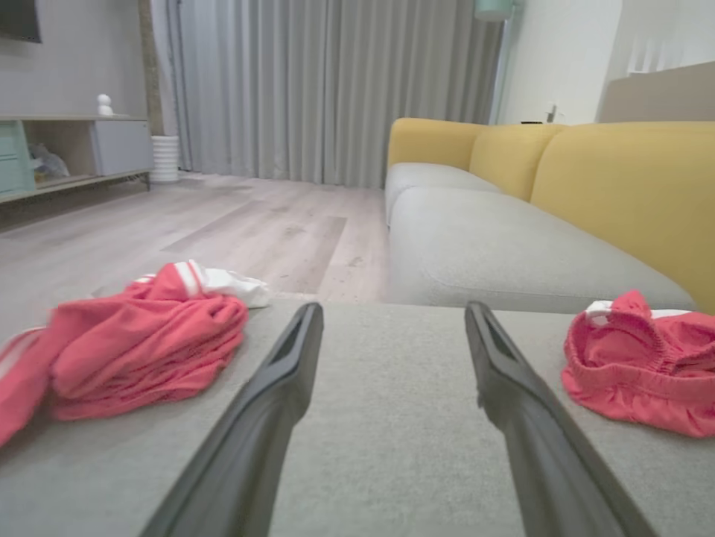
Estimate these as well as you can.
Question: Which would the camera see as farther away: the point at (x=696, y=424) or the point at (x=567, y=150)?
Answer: the point at (x=567, y=150)

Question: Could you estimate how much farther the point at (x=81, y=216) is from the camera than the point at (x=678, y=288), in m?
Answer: ~1.401m

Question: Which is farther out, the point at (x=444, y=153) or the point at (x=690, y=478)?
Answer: the point at (x=444, y=153)

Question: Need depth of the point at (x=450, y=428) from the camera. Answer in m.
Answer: ~0.244m

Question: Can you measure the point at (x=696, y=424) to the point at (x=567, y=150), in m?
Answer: ~1.336m

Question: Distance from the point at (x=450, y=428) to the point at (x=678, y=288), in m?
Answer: ~0.691m

